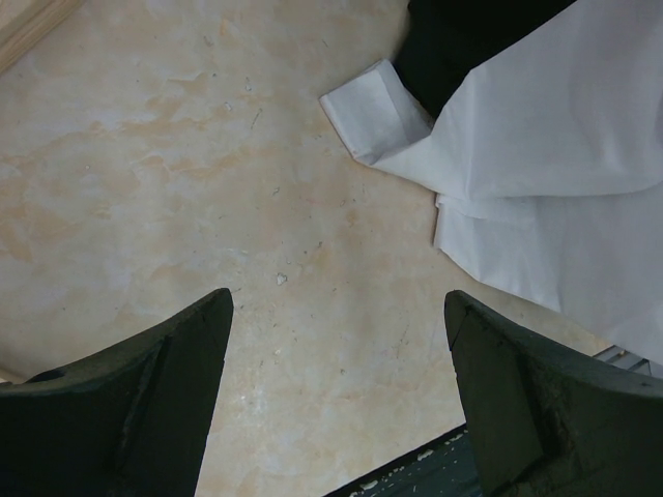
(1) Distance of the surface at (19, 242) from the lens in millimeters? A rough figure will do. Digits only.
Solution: 211
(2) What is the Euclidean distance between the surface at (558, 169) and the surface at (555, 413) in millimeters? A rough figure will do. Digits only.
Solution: 302
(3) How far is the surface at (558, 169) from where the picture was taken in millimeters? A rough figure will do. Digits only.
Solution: 323
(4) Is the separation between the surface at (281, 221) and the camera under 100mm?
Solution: nope
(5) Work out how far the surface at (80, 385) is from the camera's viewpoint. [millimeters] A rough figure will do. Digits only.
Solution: 67
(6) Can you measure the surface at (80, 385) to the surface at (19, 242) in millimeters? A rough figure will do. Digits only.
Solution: 192
